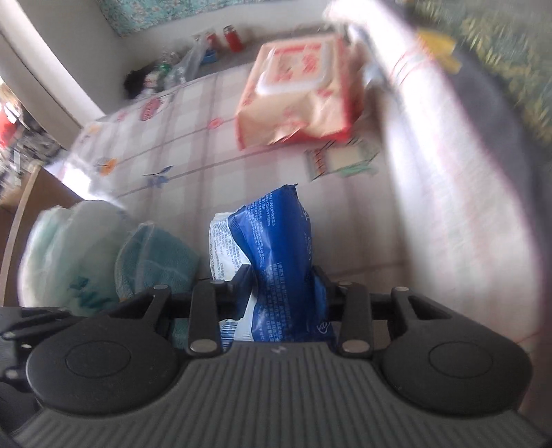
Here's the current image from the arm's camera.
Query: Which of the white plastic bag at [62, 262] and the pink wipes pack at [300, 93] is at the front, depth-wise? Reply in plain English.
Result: The white plastic bag sits closer.
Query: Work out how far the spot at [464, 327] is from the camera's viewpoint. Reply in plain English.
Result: 56 mm.
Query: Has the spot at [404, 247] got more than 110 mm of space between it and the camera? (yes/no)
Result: yes
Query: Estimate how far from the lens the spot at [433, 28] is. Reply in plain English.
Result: The spot at [433, 28] sits about 186 mm away.
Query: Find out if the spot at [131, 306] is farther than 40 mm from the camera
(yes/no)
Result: yes
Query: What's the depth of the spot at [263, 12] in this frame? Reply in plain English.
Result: 1284 mm, roughly.
